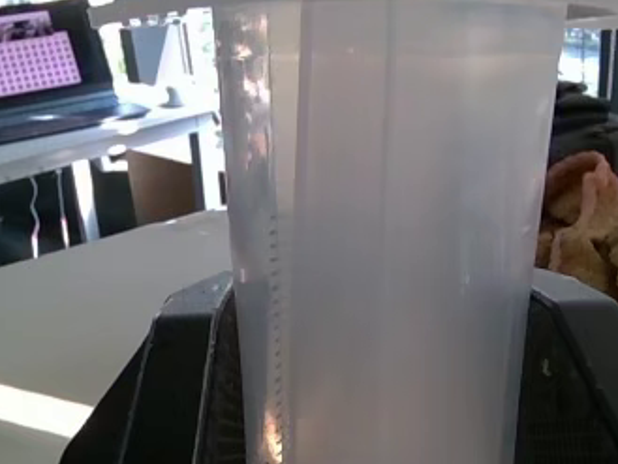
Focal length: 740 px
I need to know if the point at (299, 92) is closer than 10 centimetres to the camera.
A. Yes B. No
A
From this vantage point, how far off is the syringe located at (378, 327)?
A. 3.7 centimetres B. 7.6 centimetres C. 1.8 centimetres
B
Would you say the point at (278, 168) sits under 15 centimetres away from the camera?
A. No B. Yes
B
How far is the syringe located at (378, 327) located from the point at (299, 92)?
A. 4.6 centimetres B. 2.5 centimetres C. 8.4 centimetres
B
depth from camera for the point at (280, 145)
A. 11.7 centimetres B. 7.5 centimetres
B
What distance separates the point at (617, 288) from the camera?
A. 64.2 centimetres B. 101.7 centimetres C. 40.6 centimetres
C
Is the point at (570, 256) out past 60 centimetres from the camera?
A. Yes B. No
B
